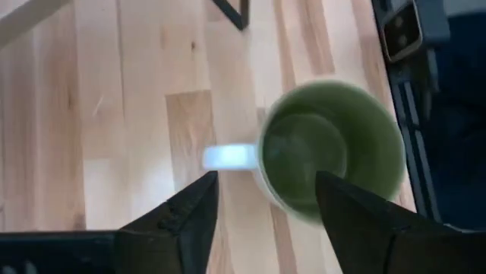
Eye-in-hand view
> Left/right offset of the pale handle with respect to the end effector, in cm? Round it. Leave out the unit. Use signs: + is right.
-3
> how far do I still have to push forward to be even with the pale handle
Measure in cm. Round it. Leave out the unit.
12
